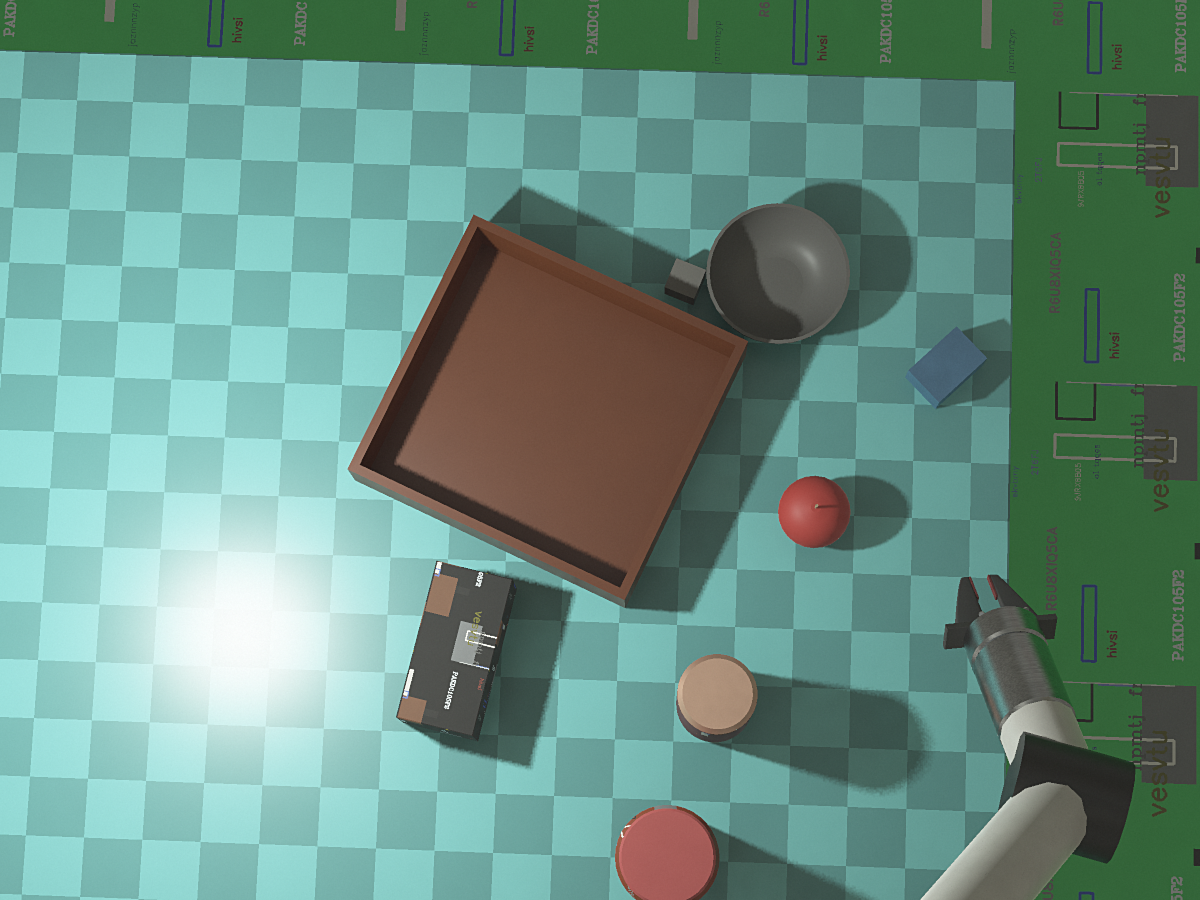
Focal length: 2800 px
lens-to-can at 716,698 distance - 2.30 m
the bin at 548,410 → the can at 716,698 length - 0.32 m
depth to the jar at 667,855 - 2.25 m
